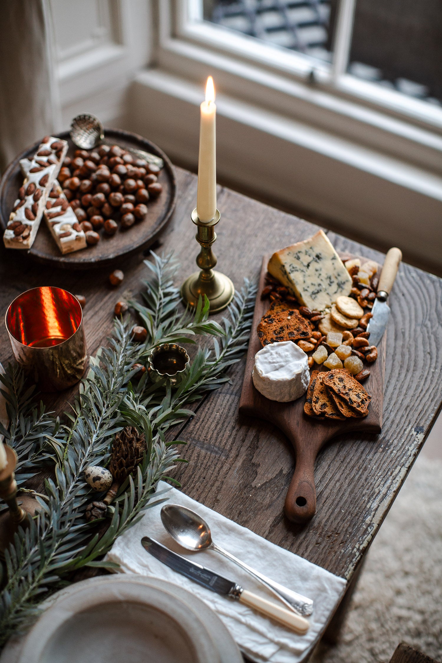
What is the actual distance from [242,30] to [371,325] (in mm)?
1971

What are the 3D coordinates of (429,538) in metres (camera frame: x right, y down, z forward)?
(0.65, 0.64, 1.77)

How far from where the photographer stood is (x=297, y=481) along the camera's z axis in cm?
96

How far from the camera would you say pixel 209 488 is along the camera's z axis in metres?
0.97

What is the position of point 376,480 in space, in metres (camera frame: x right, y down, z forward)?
(0.27, 0.26, 0.99)

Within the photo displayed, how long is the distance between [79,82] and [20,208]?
4.17 ft

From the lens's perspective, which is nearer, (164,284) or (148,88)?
(164,284)

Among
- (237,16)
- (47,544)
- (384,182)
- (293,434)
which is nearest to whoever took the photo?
(47,544)

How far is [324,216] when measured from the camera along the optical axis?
2486 millimetres

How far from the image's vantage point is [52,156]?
4.46 ft

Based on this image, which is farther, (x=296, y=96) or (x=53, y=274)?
(x=296, y=96)

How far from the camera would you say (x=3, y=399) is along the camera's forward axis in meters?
1.04

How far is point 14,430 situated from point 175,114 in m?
1.90

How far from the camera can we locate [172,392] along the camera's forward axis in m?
1.09

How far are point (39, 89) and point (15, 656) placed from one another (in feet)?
5.03

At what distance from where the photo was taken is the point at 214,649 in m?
0.71

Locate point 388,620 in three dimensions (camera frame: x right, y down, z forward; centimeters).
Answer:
(47, 82, 160)

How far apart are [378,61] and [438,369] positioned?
6.11ft

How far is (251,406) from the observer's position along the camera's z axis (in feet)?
3.43

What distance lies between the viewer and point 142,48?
2443 millimetres

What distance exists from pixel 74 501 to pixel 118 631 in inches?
8.8

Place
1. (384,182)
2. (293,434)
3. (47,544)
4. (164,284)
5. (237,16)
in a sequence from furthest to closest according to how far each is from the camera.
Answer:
(237,16) > (384,182) > (164,284) > (293,434) > (47,544)

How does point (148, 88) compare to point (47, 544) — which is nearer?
point (47, 544)
